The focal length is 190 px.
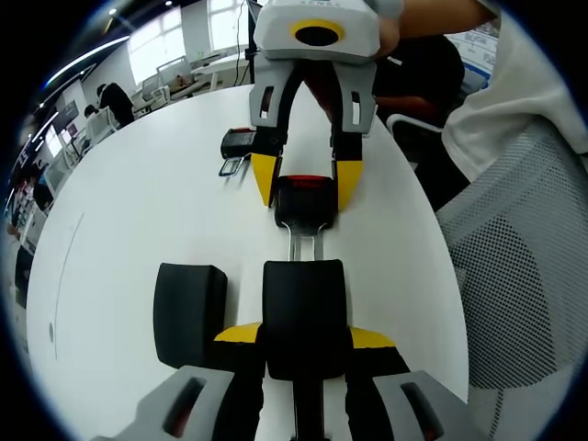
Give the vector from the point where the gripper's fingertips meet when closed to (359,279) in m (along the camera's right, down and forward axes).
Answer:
(0.039, -0.024, 0.023)

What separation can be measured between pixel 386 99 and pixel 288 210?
682 millimetres

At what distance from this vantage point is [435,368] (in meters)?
0.097

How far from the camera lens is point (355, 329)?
95 mm

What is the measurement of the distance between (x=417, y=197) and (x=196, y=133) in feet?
1.106

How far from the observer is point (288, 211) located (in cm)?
15.0

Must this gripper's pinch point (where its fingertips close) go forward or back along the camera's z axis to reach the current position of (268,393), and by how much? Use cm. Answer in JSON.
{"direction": "back", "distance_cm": 2.1}

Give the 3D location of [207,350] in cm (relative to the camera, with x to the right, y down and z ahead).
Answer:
(-5.7, 6.9, 9.1)

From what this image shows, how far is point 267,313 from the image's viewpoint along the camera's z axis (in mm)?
95

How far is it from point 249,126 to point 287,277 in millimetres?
255

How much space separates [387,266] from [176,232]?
0.190 m

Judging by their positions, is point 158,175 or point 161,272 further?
point 158,175

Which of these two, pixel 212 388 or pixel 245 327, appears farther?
pixel 245 327

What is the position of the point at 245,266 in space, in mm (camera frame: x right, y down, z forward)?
(-43, 25, 143)

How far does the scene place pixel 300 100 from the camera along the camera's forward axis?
1.036 feet

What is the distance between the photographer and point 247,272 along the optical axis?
0.141 metres

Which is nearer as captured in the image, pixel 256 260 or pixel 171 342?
pixel 171 342

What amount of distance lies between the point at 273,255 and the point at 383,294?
0.090m

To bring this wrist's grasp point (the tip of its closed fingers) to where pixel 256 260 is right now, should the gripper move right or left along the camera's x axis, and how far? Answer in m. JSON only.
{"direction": "left", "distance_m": 0.039}

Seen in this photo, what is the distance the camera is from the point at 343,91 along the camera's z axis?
114 millimetres

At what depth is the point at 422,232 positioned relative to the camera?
0.161 metres

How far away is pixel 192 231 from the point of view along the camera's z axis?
15.9 centimetres

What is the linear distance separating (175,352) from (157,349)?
0.056 feet

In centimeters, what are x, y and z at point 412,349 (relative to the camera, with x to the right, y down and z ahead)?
(8.1, 8.6, 10.9)

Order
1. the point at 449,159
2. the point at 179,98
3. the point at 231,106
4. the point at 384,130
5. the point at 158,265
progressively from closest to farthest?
the point at 158,265 → the point at 449,159 → the point at 384,130 → the point at 231,106 → the point at 179,98

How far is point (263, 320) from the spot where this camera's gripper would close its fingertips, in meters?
0.034

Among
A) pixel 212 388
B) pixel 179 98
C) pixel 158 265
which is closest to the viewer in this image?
pixel 212 388
